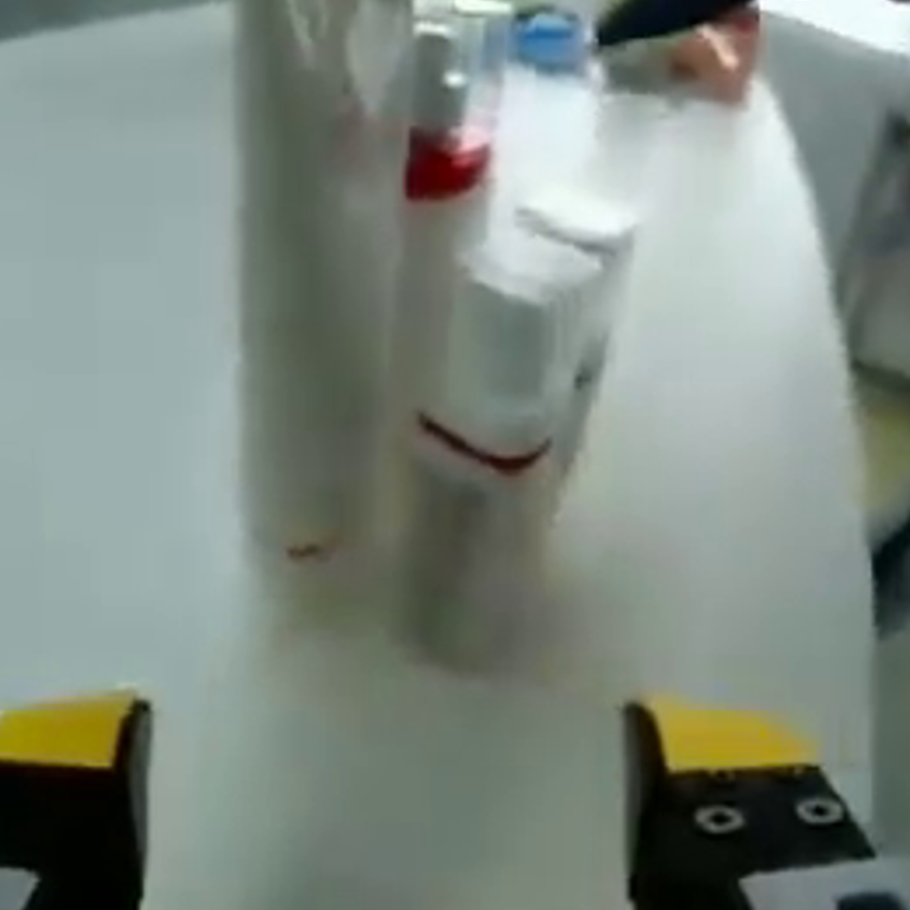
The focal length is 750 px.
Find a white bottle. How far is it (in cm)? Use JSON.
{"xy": [481, 453], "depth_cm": 16.3}
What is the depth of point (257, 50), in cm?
11.9
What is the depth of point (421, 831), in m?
0.163
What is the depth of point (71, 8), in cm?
276.3
